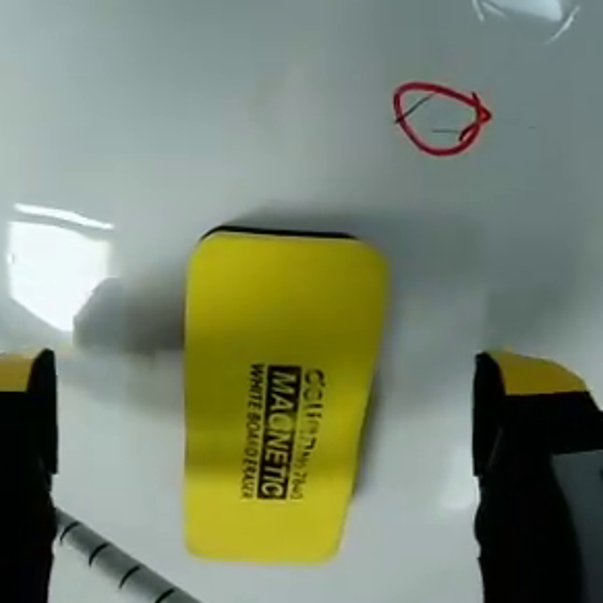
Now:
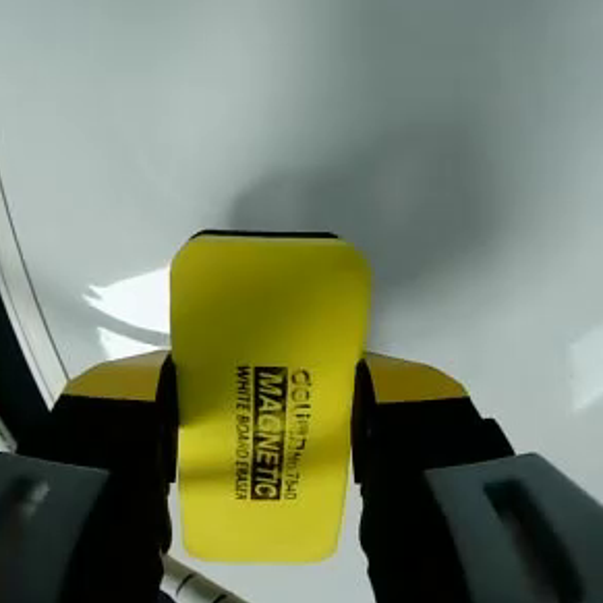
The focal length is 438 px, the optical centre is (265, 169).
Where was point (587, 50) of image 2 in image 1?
[202, 36]
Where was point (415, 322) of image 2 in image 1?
out of view
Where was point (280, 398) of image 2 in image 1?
moved
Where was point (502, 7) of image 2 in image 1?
out of view
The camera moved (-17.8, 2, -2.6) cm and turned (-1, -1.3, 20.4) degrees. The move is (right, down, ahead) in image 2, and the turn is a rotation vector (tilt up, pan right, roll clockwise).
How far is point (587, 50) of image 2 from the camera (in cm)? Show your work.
Same point in image 1: (202, 36)
Lens distortion: too large to triangulate
Depth ≈ 15.6 cm
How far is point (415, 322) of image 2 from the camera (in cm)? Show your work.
Same point in image 1: out of view, so can't triangulate
Depth ≈ 15.4 cm
